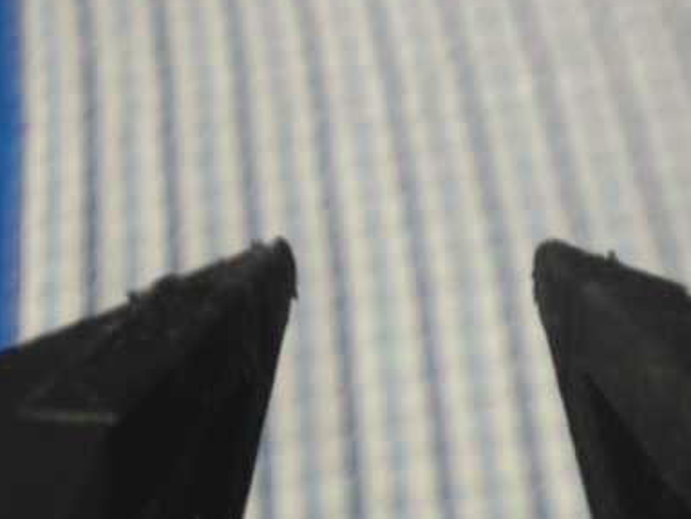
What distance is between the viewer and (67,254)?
0.398 m

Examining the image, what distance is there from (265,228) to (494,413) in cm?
9.9

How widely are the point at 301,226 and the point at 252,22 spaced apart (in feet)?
0.294

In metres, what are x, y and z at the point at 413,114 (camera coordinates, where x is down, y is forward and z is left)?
(-0.051, 0.413, -0.024)

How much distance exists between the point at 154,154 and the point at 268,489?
0.420ft

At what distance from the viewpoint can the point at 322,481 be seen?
0.355m

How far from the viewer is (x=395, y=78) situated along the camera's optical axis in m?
0.421

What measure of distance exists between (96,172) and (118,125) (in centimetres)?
2.0

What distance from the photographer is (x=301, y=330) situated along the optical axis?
0.379 m

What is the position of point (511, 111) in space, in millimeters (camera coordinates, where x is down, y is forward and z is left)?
(-52, 411, -58)

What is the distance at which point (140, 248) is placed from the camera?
39.7 centimetres

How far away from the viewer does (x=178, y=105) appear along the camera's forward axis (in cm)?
42.3

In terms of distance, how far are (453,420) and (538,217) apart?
7.7 cm

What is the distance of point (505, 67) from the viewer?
41.9 centimetres

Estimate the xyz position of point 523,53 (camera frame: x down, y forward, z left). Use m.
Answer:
(-0.075, 0.421, -0.064)

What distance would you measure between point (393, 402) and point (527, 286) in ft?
0.192

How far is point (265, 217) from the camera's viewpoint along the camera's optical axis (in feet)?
1.309

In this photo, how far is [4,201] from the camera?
40.9 cm
